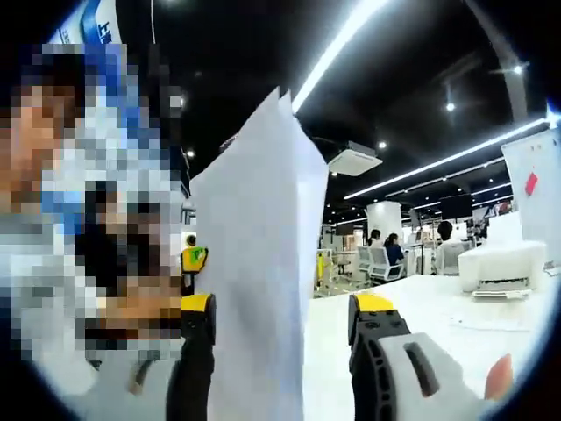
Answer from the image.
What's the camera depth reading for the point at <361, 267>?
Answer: Approx. 3.59 m
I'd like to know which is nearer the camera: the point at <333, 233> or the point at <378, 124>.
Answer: The point at <378, 124>
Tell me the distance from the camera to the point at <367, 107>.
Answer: Approx. 2.19 m
